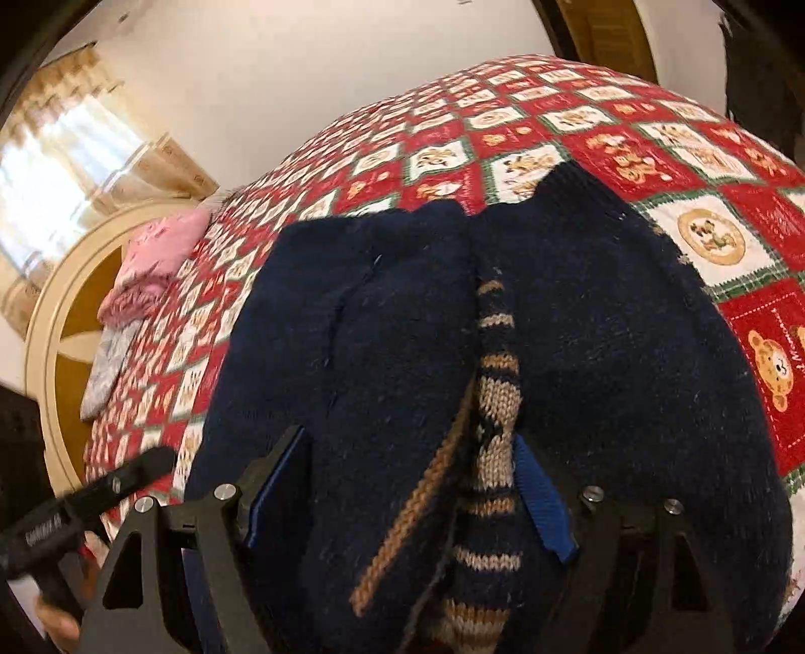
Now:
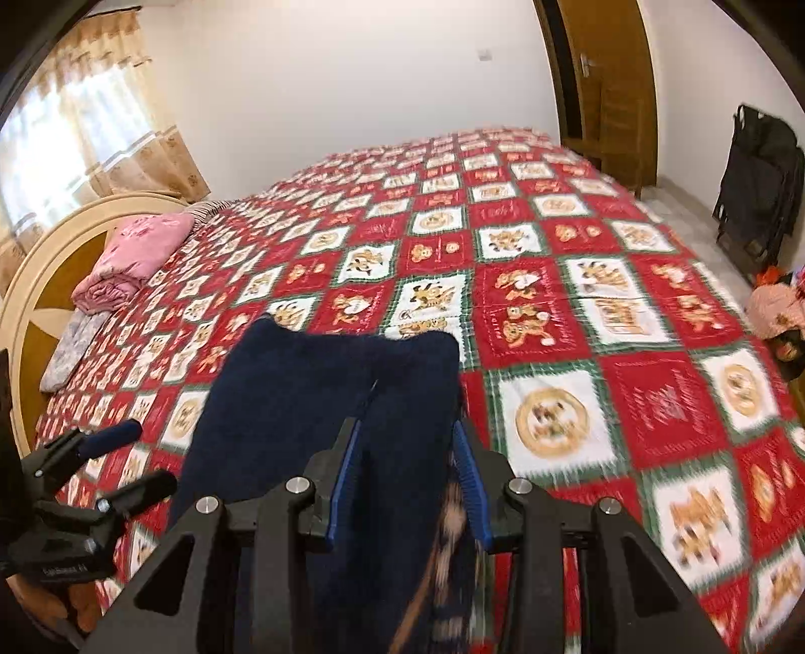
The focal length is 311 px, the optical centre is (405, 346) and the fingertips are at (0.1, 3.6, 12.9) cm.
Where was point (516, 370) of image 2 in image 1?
[656, 199]
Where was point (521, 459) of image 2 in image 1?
[706, 268]
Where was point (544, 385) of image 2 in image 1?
[687, 208]
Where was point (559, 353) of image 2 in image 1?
[681, 184]
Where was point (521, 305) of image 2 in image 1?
[624, 155]
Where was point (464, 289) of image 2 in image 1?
[560, 152]
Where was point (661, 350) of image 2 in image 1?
[755, 184]
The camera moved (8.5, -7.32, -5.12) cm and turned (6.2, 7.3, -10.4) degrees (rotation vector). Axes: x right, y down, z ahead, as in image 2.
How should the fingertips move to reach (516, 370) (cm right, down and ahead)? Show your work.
In image 1: (656, 199)
Lens distortion: too large to triangulate
Estimated depth ≈ 22.7 cm
Right of the camera ≈ 8.5 cm
Down from the camera ≈ 1.9 cm
From the fingertips = (right, down, depth) - fingertips = (8.5, 1.9, 22.7) - (0.1, 3.6, 12.9) = (8.4, -1.7, 9.8) cm
Between the fingers? no
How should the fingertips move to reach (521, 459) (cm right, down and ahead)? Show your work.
In image 1: (706, 268)
Lens distortion: too large to triangulate
Estimated depth ≈ 18.0 cm
Right of the camera ≈ 7.4 cm
Down from the camera ≈ 7.2 cm
From the fingertips = (right, down, depth) - fingertips = (7.4, 7.2, 18.0) - (0.1, 3.6, 12.9) = (7.3, 3.6, 5.1) cm
Between the fingers? no
